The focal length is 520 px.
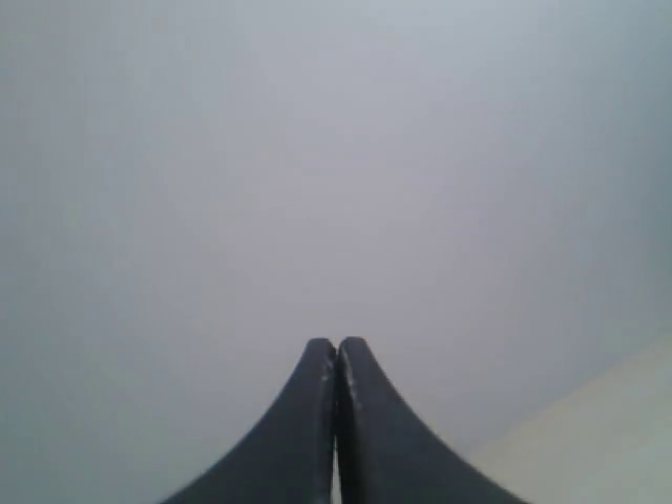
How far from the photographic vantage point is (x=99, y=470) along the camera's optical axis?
1.953 feet

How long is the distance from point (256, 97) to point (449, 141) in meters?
0.22

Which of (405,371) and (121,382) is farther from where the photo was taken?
(405,371)

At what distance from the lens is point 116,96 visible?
504 mm

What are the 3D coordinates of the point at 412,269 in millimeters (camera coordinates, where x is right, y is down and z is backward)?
(92, 44, -613)

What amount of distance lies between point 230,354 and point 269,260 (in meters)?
0.12

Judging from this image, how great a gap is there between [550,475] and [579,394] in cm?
14.1

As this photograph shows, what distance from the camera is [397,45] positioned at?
1.789ft

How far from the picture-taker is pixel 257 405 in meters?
0.61

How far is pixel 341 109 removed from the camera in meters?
0.55

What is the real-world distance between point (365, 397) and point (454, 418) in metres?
0.61

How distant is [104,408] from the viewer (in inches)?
22.86

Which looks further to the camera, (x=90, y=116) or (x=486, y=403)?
(x=486, y=403)

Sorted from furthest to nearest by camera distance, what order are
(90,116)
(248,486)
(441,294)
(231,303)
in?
1. (441,294)
2. (231,303)
3. (90,116)
4. (248,486)

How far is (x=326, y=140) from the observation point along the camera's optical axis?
1.803 ft

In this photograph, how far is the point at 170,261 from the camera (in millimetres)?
546

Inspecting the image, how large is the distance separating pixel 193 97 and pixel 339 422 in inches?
18.39

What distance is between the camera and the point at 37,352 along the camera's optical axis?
1.823 feet

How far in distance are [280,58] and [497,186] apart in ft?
0.93

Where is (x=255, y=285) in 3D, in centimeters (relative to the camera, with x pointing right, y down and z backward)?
(-8.7, 5.9, -57.3)

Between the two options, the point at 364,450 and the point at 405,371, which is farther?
the point at 405,371

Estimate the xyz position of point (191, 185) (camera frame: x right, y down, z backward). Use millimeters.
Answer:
(-146, -48, -530)

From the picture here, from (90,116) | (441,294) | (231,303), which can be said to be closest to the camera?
(90,116)
